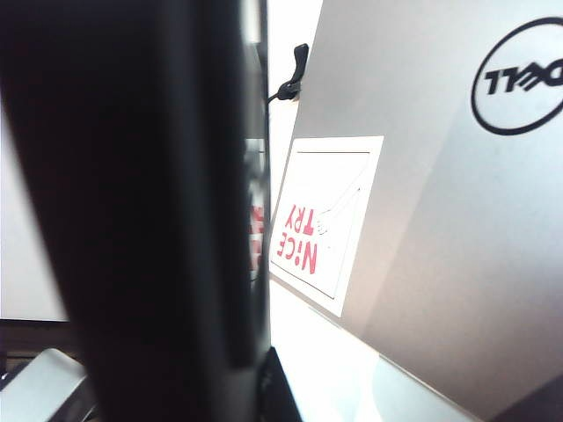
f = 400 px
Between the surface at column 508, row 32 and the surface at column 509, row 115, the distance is 3 cm.
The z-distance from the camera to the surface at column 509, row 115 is 14 cm.
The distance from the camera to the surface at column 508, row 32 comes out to 14 cm.
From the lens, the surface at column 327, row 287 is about 21 cm away.
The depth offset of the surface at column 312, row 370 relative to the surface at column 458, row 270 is 10 cm.
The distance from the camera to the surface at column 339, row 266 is 20 cm.
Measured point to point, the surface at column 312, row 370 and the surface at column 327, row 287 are 6 cm apart.
